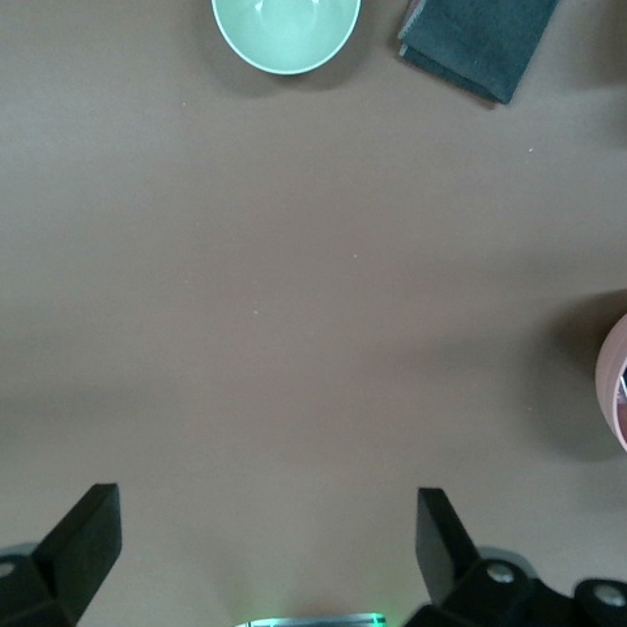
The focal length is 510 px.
Q: If the pink cup gets towed away from the middle of the image, which side goes first, left or right?
A: right
Q: Viewing the camera frame through a mirror by mistake, on which side of the gripper would the pink cup seem to be, right or left?
A: left
